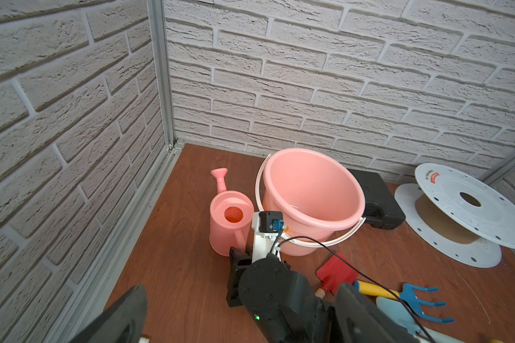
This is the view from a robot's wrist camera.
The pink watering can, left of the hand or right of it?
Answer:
left
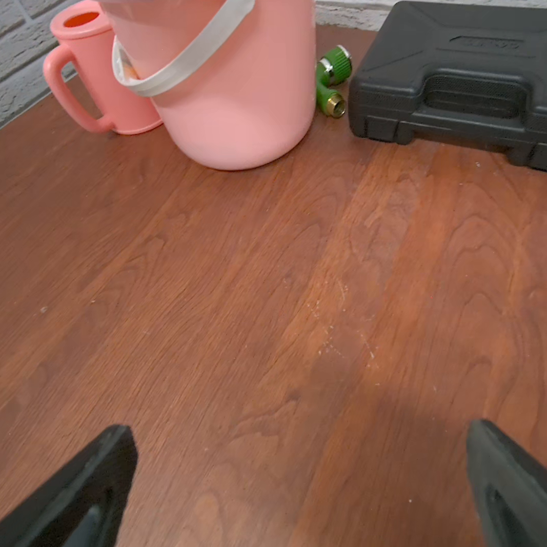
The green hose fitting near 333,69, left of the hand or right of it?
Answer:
right
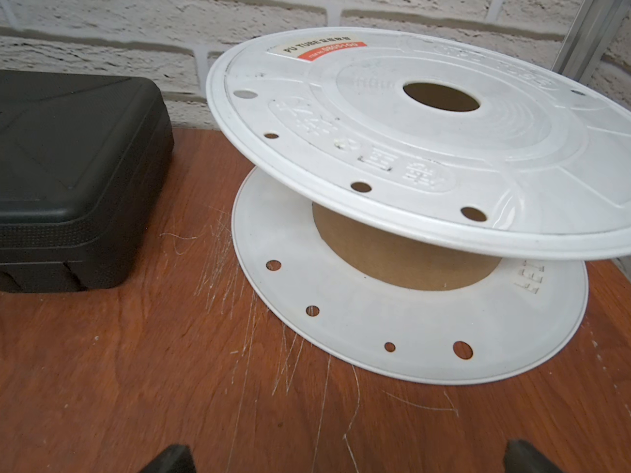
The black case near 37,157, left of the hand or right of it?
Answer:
left
